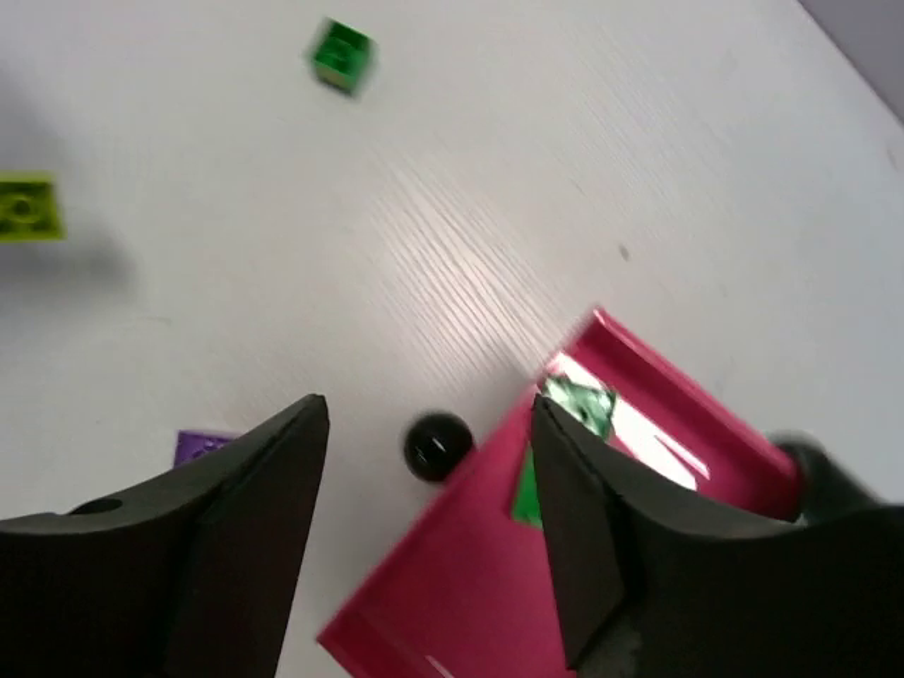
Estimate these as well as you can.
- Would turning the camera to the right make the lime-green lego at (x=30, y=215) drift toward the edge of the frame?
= yes
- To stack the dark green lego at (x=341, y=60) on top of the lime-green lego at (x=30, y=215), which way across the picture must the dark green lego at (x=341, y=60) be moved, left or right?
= left
